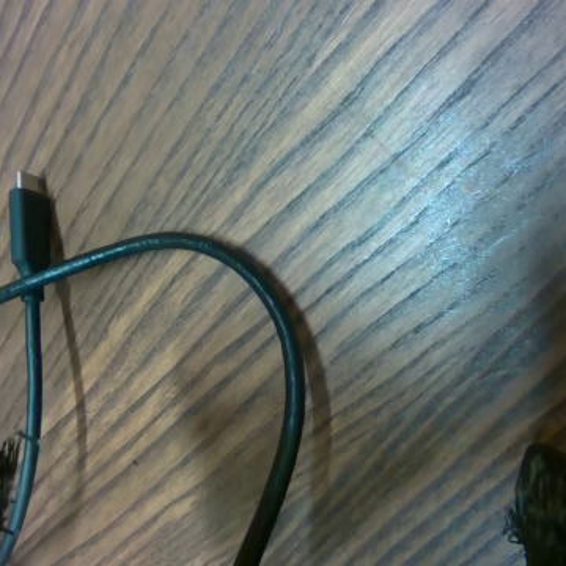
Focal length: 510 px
The side-to-side move that centers the gripper on the black plug near 30,205 is 0.076 m left.
For the fingertips to be even with the black plug near 30,205, the arm must advance 0.082 m.
In image space, the end effector points at the black plug near 30,205 after moving up.
